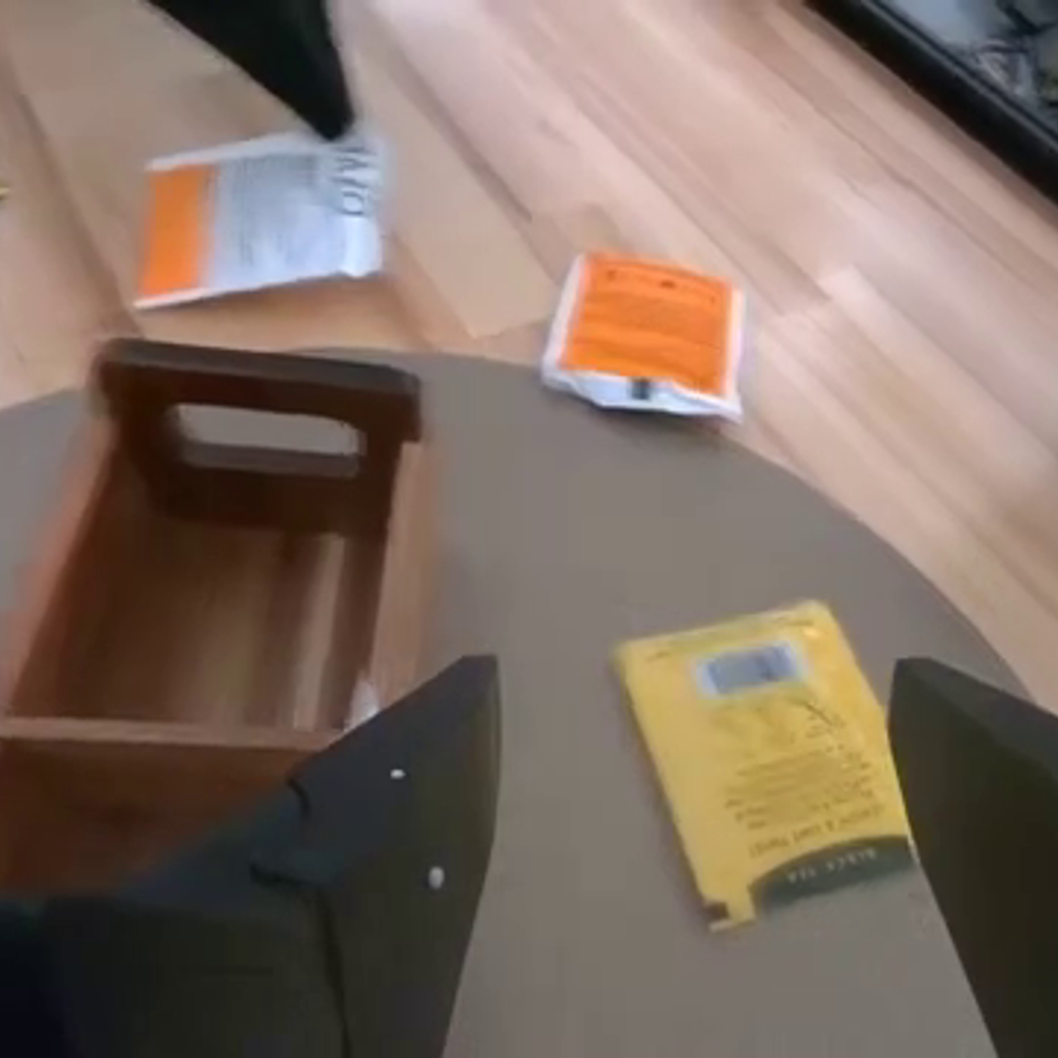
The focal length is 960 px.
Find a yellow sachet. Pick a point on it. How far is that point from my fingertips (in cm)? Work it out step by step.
Where the fingertips would meet: pixel (710, 696), depth ≈ 10.9 cm
Yellow sachet: pixel (771, 756), depth ≈ 23.7 cm
Forward = object depth - fingertip depth = 23.7 - 10.9 = 12.8 cm
Right of the fingertips ≈ 2.8 cm
Down from the fingertips ≈ 3.7 cm
Distance = sqrt(forward^2 + right^2 + down^2) = sqrt(12.8^2 + 2.8^2 + 3.7^2) = 13.6 cm
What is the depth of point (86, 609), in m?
0.201
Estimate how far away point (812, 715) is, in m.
0.246
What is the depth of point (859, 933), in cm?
22.1
